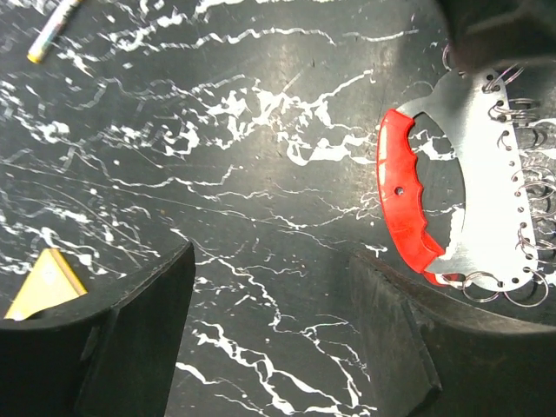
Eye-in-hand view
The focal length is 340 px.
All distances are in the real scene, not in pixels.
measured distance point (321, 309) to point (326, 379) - 57 mm.
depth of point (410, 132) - 244 mm.
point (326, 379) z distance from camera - 276 mm.
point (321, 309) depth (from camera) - 276 mm.
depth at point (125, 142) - 360 mm.
